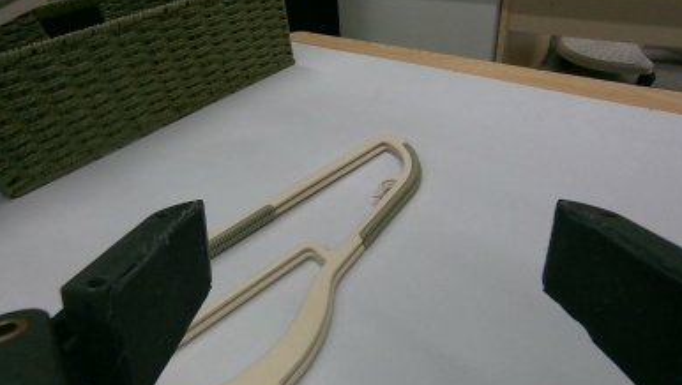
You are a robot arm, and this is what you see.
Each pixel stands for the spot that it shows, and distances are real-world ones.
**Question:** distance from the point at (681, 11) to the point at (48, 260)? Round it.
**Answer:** 60 in

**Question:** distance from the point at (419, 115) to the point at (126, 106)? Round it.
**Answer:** 12 in

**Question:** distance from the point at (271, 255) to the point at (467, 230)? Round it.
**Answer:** 5 in

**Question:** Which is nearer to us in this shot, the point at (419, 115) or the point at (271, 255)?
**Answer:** the point at (271, 255)

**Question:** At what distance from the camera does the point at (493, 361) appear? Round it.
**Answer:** 8 in

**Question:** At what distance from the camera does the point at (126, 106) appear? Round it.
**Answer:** 16 in

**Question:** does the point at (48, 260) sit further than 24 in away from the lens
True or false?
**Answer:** false

